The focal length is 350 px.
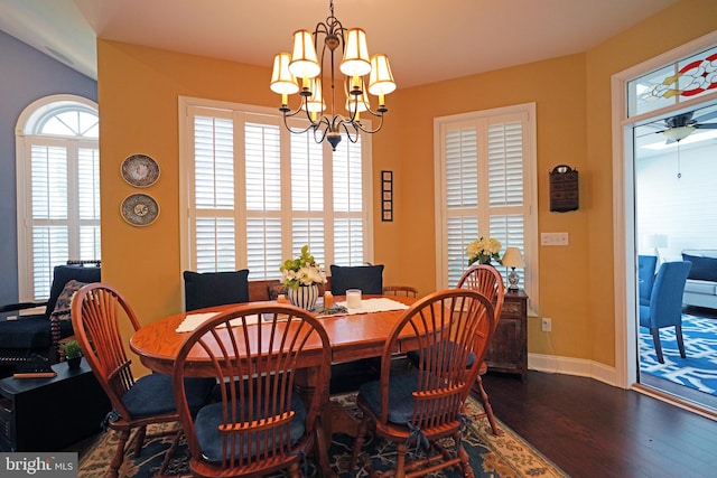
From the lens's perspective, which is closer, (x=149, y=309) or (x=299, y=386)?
(x=299, y=386)

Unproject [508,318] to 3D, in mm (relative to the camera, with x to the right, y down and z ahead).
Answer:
(1280, 681, 3020)

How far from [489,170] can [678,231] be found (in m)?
5.07

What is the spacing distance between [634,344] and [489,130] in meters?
2.23

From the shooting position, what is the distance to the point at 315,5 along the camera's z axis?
245cm

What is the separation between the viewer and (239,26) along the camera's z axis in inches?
105

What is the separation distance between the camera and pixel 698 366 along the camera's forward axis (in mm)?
3199

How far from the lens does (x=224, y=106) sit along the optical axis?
3178 mm

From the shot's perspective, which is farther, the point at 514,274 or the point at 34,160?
the point at 34,160

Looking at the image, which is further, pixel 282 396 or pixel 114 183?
pixel 114 183

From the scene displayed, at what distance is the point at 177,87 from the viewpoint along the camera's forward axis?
9.97ft

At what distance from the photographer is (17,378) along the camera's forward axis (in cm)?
204

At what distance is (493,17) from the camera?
8.46ft

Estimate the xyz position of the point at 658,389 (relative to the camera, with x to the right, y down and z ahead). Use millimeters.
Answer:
(2343, 1174, 2760)

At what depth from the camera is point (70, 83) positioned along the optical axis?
4.31m

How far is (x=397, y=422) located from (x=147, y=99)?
3102 millimetres

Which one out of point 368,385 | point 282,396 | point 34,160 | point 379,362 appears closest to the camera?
point 282,396

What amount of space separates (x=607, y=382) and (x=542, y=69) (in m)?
2.79

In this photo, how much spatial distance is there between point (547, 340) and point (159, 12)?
4.14 meters

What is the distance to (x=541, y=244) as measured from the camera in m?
3.26

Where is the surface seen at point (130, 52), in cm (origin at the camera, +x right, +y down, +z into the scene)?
(-188, -154, 290)

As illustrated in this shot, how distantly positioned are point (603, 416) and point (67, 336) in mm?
4351

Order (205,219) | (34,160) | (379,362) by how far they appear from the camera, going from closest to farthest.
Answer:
(379,362) → (205,219) → (34,160)
